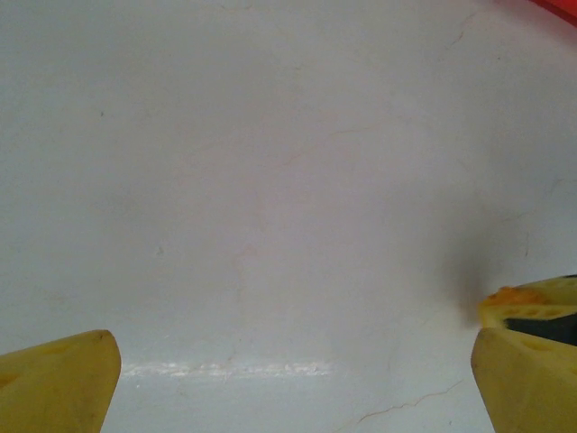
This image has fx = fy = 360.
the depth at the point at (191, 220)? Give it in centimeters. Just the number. 18.8
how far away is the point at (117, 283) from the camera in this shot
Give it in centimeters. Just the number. 17.4
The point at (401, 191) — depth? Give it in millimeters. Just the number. 245
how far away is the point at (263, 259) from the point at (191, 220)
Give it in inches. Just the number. 1.8
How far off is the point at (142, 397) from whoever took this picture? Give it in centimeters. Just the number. 18.0
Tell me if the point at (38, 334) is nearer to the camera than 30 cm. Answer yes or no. Yes.
